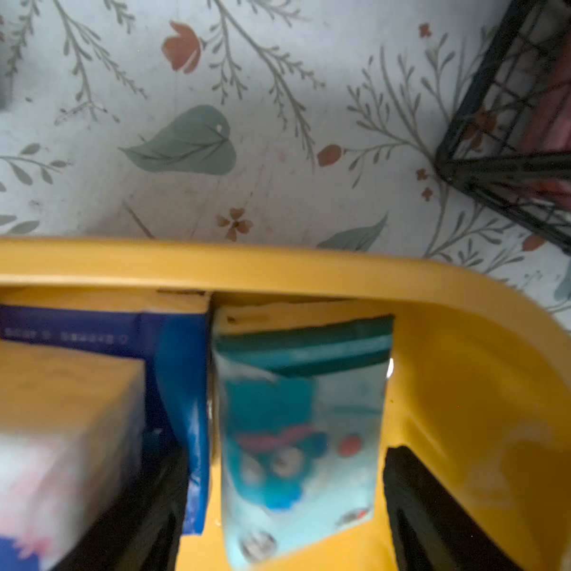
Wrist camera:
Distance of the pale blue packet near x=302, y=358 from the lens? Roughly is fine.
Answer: The pale blue packet near x=302, y=358 sits about 82mm away.
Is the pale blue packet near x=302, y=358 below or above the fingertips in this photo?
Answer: The pale blue packet near x=302, y=358 appears above the fingertips in the photo.
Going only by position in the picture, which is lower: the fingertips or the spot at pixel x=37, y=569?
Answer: The spot at pixel x=37, y=569 is lower in the picture.
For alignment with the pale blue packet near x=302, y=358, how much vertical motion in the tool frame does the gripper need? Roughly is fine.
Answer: 35mm up in the tool frame.
